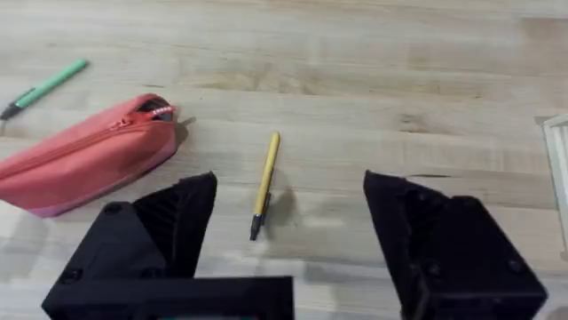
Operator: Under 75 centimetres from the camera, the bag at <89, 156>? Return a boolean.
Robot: true
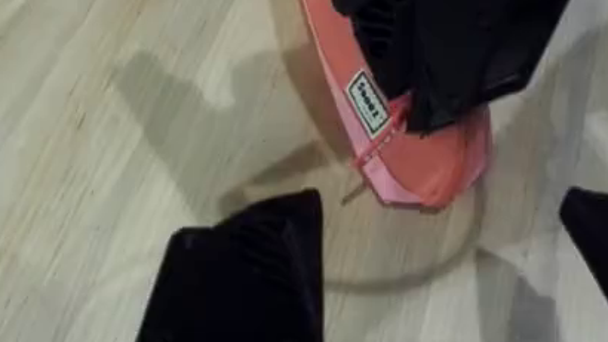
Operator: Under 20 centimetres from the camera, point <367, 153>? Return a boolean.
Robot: false
